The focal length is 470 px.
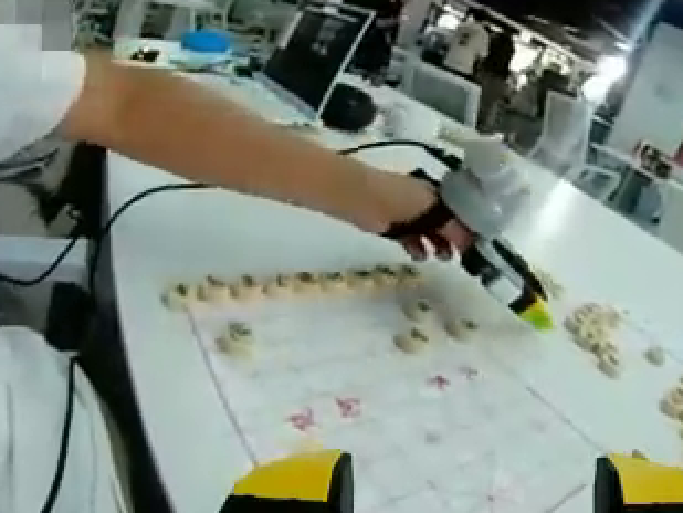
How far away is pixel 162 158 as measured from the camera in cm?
38.6

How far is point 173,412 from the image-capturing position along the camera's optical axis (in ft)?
0.910

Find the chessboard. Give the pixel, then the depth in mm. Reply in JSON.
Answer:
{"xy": [421, 447], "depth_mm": 298}

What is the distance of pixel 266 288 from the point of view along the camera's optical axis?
0.406 metres

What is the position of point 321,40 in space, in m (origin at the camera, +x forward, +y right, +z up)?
(0.938, -0.064, 0.459)

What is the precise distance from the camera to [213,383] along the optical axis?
309 millimetres

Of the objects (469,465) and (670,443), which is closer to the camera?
(469,465)

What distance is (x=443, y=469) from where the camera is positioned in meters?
0.284

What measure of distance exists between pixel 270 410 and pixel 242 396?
0.022 metres

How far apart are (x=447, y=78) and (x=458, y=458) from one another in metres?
1.642

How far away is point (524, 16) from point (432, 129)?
4463mm

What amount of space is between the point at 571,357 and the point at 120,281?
44.3 cm

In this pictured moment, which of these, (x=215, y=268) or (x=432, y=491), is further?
(x=215, y=268)

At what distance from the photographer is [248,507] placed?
86 mm

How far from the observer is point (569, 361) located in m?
0.428

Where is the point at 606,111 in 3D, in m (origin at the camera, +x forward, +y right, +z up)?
(4.231, 2.768, 1.584)

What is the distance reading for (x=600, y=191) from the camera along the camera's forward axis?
286.3 centimetres

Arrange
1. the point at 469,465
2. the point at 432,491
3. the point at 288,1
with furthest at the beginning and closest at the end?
the point at 288,1 > the point at 469,465 > the point at 432,491
